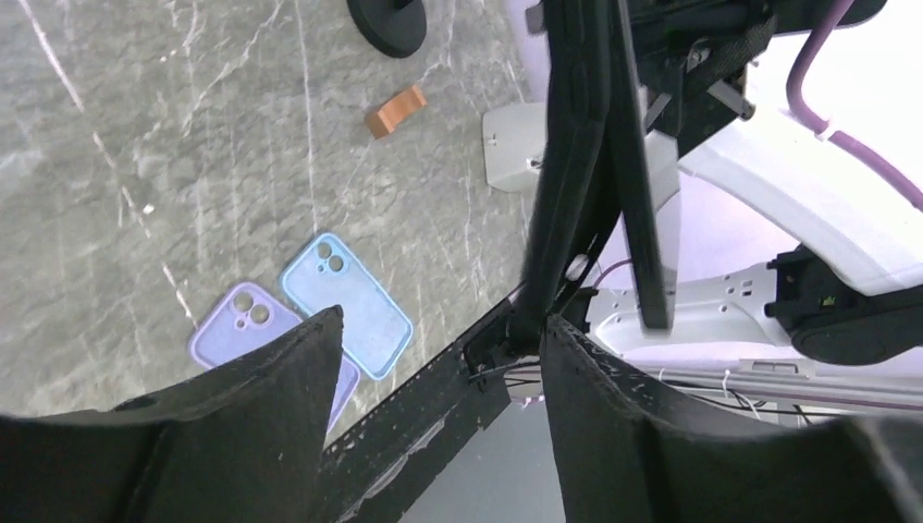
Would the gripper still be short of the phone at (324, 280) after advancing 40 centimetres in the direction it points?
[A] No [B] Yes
A
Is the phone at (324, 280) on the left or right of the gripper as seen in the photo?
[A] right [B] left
B
